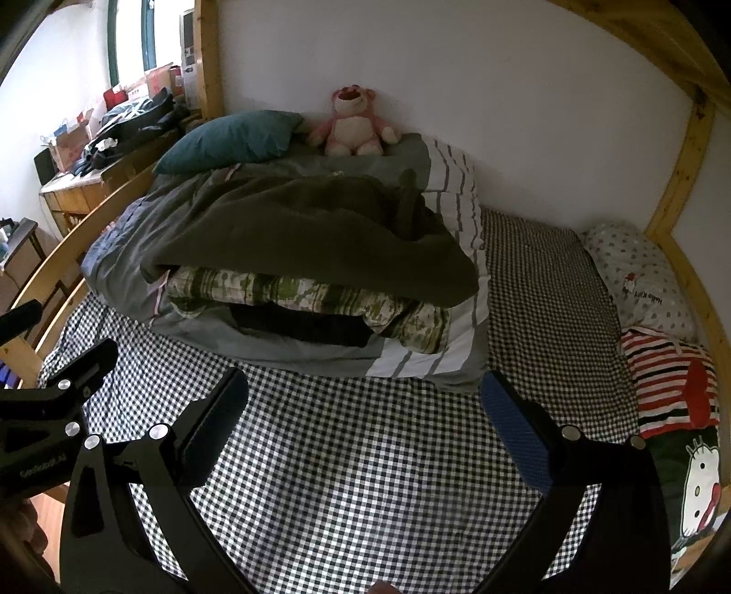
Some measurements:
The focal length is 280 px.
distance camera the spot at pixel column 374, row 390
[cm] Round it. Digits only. 49
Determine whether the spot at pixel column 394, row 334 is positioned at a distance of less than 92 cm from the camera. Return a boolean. true
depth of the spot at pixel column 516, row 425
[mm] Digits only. 77
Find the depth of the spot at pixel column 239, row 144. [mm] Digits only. 626
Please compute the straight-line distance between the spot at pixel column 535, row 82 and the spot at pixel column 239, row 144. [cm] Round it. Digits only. 94
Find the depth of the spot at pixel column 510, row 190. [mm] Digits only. 917
